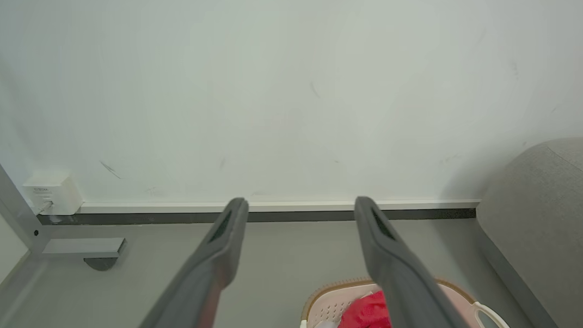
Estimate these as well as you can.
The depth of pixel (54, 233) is 25.8 inches.
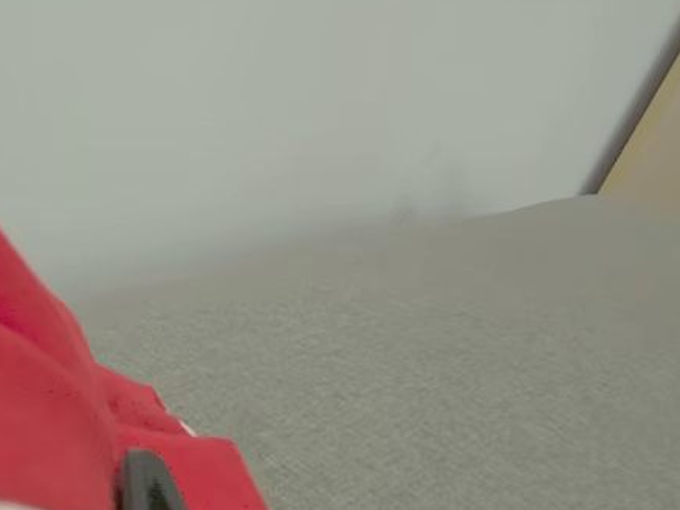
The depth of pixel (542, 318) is 13.7 inches.
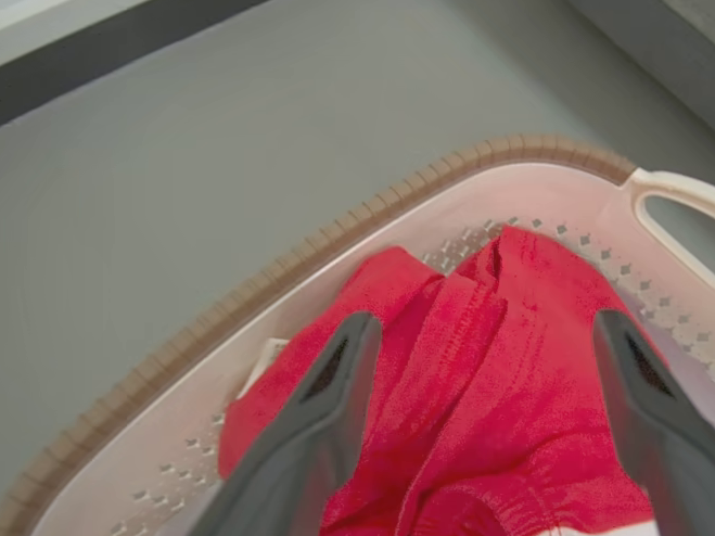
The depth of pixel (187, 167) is 16.5 inches.
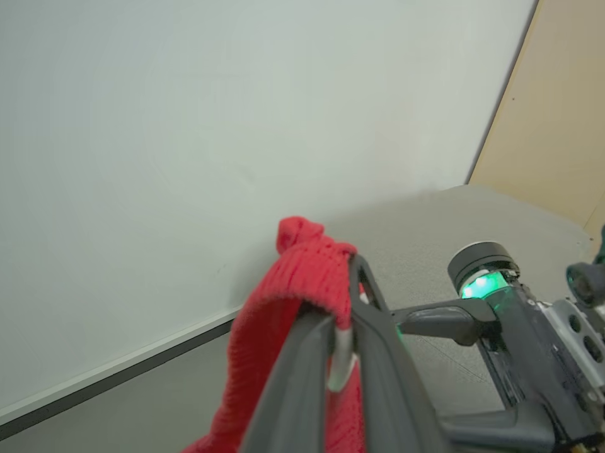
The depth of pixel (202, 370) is 29.7 inches.
